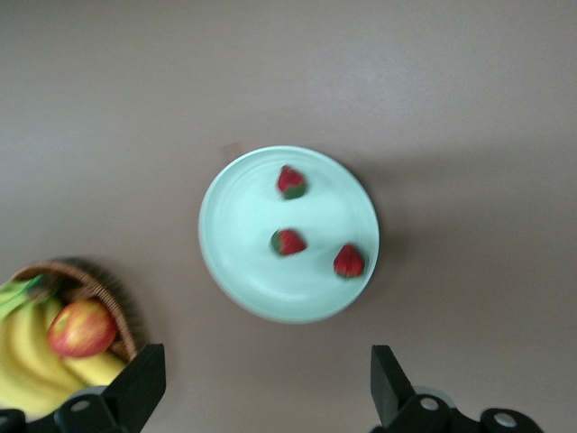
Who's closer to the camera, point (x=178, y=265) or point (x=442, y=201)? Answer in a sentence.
Out of point (x=178, y=265) and point (x=442, y=201), closest to the camera is point (x=442, y=201).
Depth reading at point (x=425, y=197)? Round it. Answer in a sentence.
By my estimate, point (x=425, y=197) is 35 centimetres from the camera.
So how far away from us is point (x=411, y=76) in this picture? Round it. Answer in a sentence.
The camera is separated from point (x=411, y=76) by 33 centimetres.
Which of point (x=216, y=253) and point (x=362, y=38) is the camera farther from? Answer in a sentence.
Between point (x=216, y=253) and point (x=362, y=38), the object deeper in the scene is point (x=216, y=253).
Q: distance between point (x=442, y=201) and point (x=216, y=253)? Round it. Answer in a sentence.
The direct distance between point (x=442, y=201) and point (x=216, y=253) works out to 25 centimetres.
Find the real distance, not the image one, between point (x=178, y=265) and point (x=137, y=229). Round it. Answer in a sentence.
A string stretched from point (x=178, y=265) to point (x=137, y=229) would measure 7 centimetres.
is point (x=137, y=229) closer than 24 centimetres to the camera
No.
